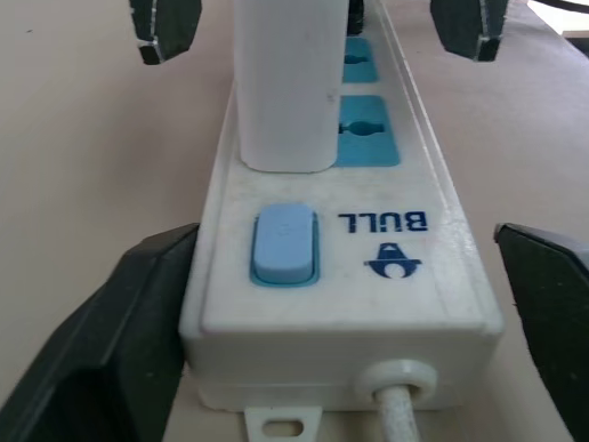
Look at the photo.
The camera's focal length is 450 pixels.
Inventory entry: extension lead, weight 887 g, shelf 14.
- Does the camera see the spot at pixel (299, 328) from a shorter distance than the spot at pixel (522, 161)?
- yes
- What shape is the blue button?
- The blue button is a rectangle with rounded corners.
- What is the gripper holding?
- Nothing; its jaws look open
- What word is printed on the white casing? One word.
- BULL
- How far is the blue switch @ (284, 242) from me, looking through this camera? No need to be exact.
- Seen from the camera, the blue switch @ (284, 242) lies at a depth of 0.09 m.
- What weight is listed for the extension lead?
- The listed weight is 887 g.
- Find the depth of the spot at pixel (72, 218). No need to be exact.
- Relative to the camera, the spot at pixel (72, 218) sits at a depth of 0.14 m.
